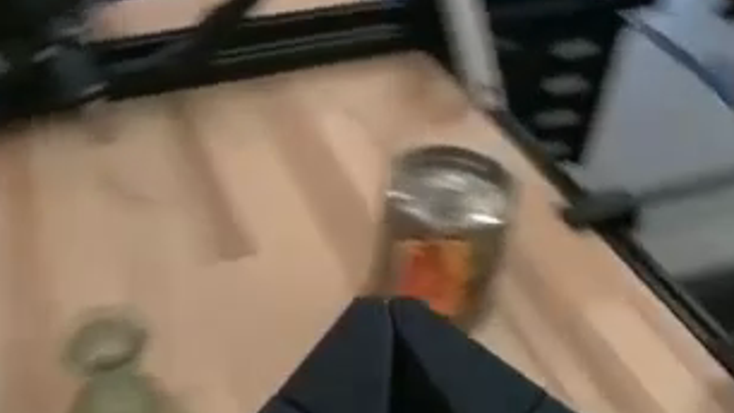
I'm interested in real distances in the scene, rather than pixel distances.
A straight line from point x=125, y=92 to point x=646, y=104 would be 208.2 cm long.
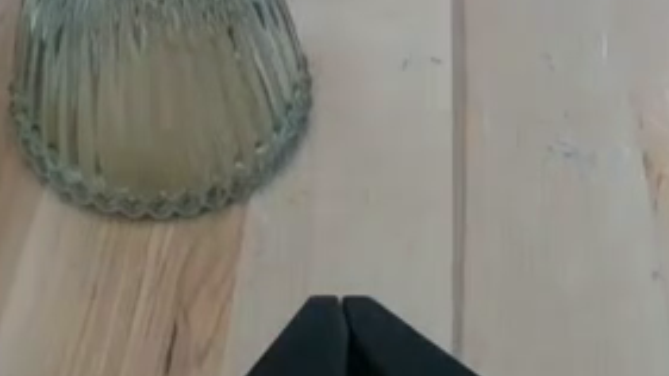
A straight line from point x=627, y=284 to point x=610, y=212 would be 1.8 cm long.
